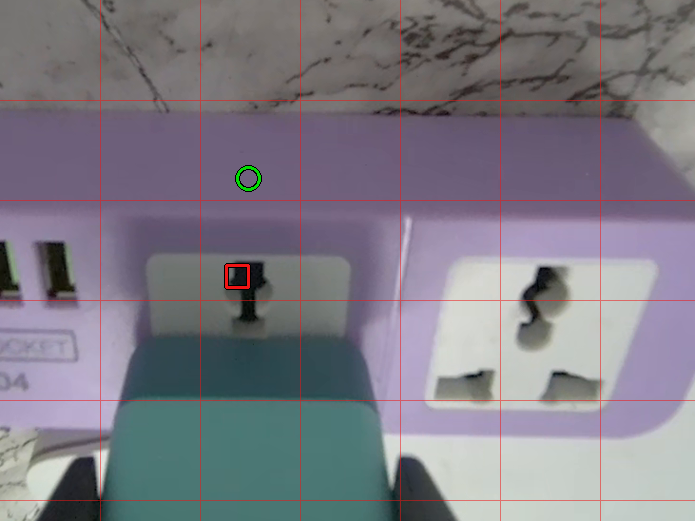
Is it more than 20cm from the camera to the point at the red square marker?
No.
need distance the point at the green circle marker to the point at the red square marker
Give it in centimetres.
Around 1.5cm, point to point.
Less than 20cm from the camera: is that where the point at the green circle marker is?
Yes.
